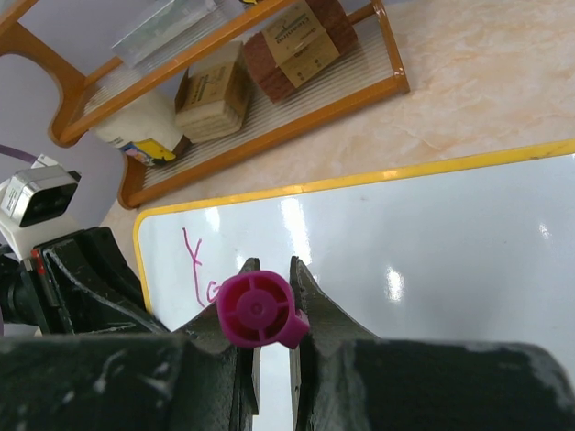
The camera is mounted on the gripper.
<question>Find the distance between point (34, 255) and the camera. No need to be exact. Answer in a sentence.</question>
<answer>The depth is 0.28 meters.</answer>
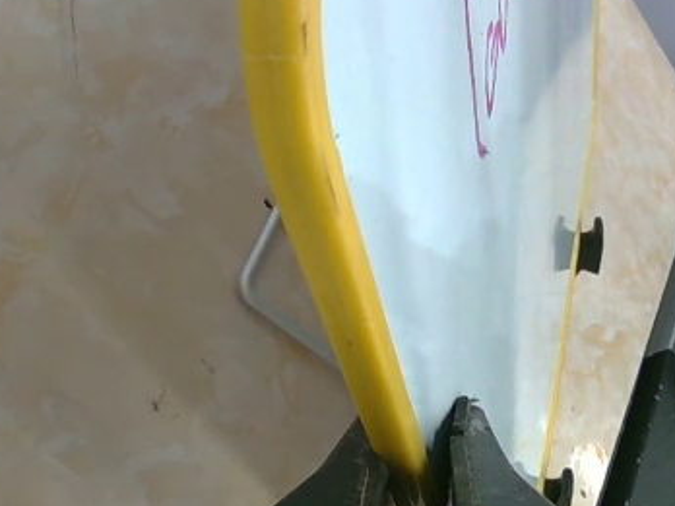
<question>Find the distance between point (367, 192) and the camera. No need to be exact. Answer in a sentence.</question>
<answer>The depth is 0.09 meters.</answer>
